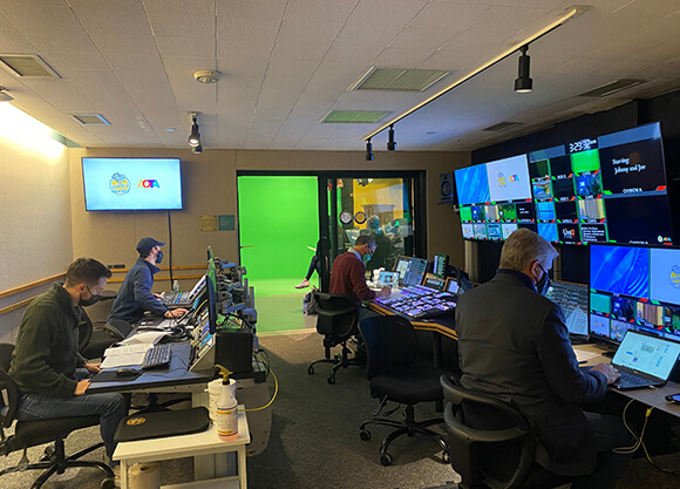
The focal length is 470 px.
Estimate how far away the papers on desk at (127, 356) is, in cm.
278.7
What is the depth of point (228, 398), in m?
1.979
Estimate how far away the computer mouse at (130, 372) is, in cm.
246.9
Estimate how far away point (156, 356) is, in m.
2.738
